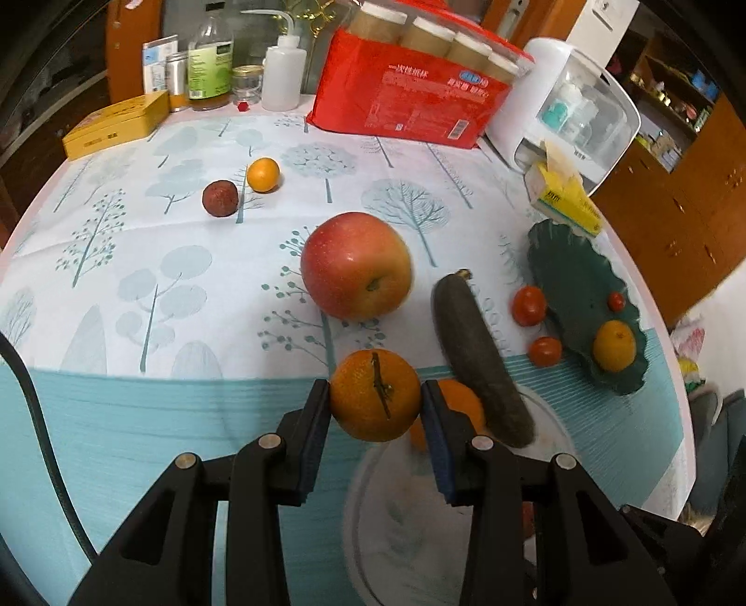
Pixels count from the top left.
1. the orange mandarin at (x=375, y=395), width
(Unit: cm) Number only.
3.4
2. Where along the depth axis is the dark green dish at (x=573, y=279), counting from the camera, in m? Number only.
0.298
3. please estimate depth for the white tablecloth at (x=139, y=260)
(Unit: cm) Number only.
17.4
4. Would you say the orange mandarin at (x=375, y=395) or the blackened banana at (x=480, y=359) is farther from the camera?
blackened banana
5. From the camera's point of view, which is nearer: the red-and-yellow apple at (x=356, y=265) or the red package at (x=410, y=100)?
red-and-yellow apple
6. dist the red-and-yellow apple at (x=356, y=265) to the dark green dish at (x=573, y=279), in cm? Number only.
30.4
